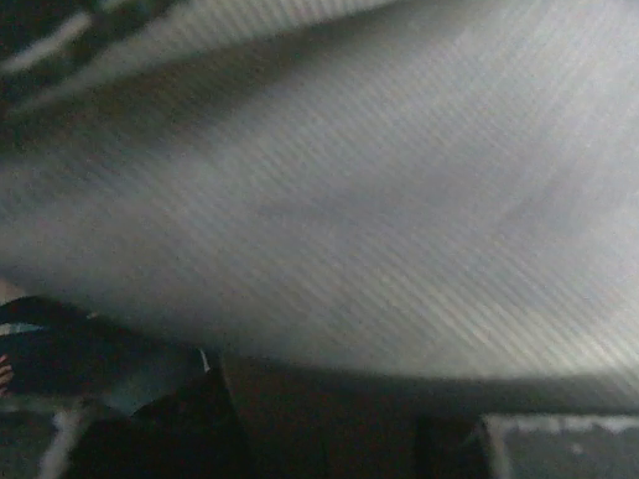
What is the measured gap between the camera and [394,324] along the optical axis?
5.6 centimetres

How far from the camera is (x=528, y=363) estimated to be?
5.2 cm

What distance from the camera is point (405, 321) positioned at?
56 millimetres

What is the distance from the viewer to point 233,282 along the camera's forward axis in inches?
2.27

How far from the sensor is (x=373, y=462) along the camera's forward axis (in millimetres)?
69
